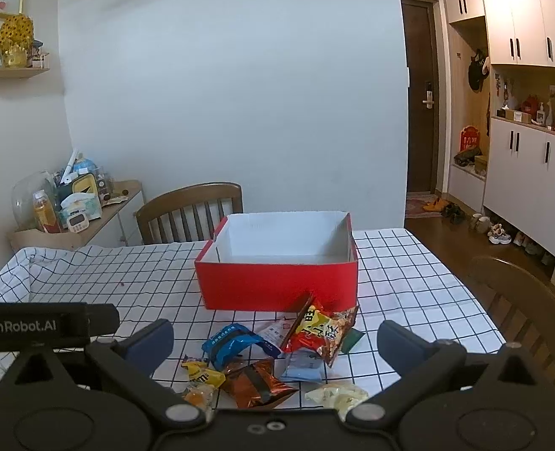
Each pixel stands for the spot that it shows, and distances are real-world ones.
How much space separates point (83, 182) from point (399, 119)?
1.44 m

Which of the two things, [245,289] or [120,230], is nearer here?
[245,289]

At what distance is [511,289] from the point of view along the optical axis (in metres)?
0.55

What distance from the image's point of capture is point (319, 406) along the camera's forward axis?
1.192ft

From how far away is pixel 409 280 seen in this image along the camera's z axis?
1.990 ft

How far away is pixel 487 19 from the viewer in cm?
170.3

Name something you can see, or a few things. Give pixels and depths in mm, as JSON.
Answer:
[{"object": "yellow candy bag", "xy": [202, 376], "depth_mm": 391}, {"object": "orange-brown bag", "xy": [258, 384], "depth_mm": 352}, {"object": "blue packet", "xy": [232, 344], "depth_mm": 442}, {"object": "open red box", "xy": [278, 281], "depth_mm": 521}, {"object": "red-yellow chip bag", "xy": [319, 331], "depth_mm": 424}]

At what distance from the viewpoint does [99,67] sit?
1.17m

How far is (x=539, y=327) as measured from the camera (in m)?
0.45

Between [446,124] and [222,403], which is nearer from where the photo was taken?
[222,403]

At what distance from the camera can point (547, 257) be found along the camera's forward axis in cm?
168.6

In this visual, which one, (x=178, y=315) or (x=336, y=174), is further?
(x=336, y=174)

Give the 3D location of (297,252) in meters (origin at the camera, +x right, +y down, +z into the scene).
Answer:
(0.047, 0.062, 0.733)

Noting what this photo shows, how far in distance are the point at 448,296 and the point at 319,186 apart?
99.7cm

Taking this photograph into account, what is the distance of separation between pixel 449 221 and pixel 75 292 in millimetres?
2879

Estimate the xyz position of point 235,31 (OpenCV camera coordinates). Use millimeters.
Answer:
(-180, -843, 1169)

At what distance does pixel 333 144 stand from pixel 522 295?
1057 mm

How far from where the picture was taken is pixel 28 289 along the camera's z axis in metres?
0.65
